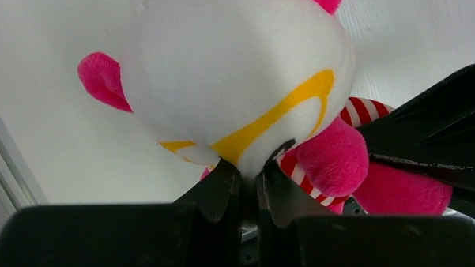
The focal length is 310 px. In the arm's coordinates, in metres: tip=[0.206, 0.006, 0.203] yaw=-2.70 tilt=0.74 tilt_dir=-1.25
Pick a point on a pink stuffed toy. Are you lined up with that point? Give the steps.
Pink stuffed toy: at (235, 67)
Going straight down, the gripper lands at: (233, 106)
Error right in the image ≈ -0.008 m
Error up in the image ≈ 0.041 m
Image right, in the arm's axes = (cos(yaw), sin(yaw)) = (cos(-2.70), sin(-2.70)) = (-0.904, -0.427)
Image up, in the arm's axes = (-sin(yaw), cos(yaw)) = (0.427, -0.904)
Move = error right · image right + error up · image up = -0.008 · (-0.904, -0.427) + 0.041 · (0.427, -0.904) = (0.025, -0.034) m
Goal = tip + move = (0.206, 0.006) + (0.025, -0.034) = (0.231, -0.028) m
Length of the move = √(0.025² + (-0.034)²) = 0.042 m
Lined up (within 0.02 m)? 0.042 ≥ 0.02, so no
